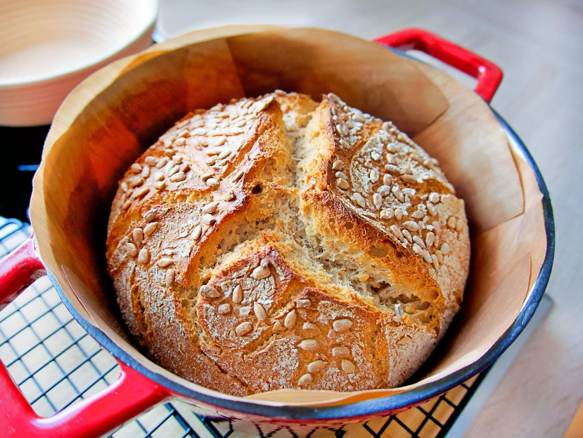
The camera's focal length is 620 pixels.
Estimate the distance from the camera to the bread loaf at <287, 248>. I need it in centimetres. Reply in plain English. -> From where the picture was taken, the bread loaf at <287, 248> is about 29.9 centimetres away.
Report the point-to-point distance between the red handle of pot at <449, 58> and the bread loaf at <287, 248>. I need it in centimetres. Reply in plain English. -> From the red handle of pot at <449, 58> to the bread loaf at <287, 248> it is 18.2 centimetres.
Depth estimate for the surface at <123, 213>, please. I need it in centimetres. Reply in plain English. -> As far as I can tell, the surface at <123, 213> is 33.4 centimetres from the camera.
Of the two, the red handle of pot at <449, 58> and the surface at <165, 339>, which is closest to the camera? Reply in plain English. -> Of the surface at <165, 339> and the red handle of pot at <449, 58>, the one nearer the lens is the surface at <165, 339>.
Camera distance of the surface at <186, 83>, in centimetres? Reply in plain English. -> The photo places the surface at <186, 83> at a depth of 38.5 centimetres.
